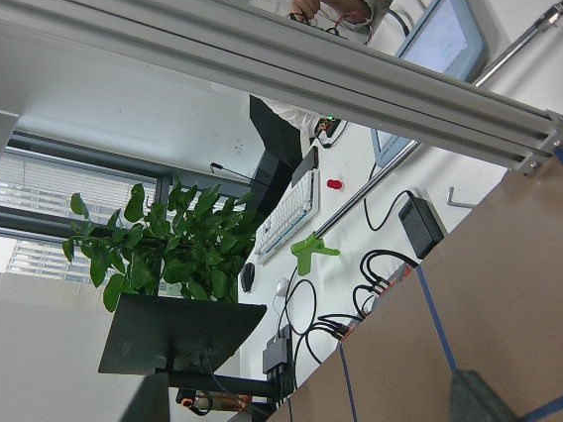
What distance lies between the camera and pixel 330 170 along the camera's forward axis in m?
1.180

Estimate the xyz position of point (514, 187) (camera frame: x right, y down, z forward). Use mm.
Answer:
(261, -26, 522)

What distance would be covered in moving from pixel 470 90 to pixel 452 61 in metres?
0.357

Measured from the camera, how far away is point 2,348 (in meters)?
2.279

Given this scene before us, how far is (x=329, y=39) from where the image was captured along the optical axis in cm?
38.2

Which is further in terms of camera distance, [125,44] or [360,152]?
[360,152]

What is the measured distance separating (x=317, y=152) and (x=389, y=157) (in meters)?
0.437

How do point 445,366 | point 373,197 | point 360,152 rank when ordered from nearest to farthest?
1. point 445,366
2. point 373,197
3. point 360,152

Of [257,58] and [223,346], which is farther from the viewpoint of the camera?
[223,346]

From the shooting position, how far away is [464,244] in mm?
579

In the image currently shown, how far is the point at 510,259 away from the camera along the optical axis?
0.510 m

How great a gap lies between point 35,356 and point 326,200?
1.950 meters

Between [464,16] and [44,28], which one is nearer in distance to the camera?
[44,28]

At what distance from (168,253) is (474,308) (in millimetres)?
2600

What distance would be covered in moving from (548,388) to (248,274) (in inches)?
49.17

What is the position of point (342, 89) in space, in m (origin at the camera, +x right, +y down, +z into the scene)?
(0.053, -0.105, 0.402)

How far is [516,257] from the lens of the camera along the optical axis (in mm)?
503

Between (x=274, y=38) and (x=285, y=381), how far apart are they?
95.8 centimetres

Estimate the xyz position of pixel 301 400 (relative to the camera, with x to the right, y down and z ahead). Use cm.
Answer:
(4.0, 37.5, 90.8)

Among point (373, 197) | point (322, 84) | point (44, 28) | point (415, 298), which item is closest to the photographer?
point (44, 28)

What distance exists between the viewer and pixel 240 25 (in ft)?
1.163

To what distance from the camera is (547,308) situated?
456 millimetres

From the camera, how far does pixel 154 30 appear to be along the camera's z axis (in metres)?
0.351
